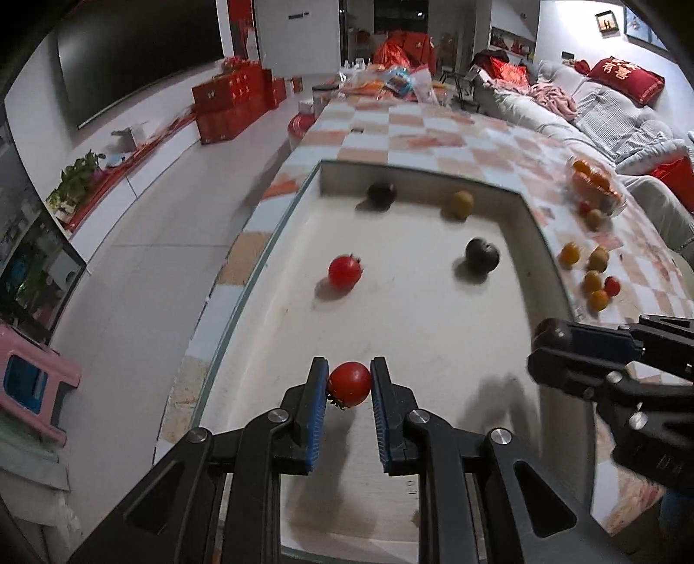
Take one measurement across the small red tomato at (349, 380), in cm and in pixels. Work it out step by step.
Physical span ≈ 2.1 cm
Opposite edges: (349, 361), (349, 408)
Span in pixels = 408 - 361 = 47 px
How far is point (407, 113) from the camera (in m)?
0.430
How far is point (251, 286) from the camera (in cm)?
15.2
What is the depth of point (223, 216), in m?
1.151
